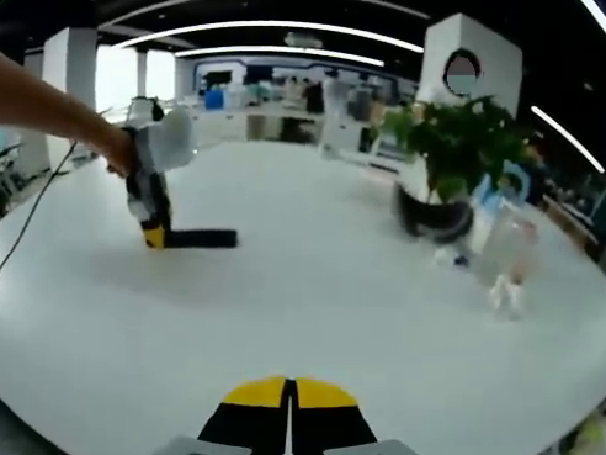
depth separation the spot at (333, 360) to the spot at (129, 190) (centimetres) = 5.7
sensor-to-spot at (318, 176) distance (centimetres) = 72.0
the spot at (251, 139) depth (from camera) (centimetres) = 297.0
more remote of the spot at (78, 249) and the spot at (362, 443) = spot at (78, 249)
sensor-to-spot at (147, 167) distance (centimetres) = 28.0
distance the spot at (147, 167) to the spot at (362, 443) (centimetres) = 34.1
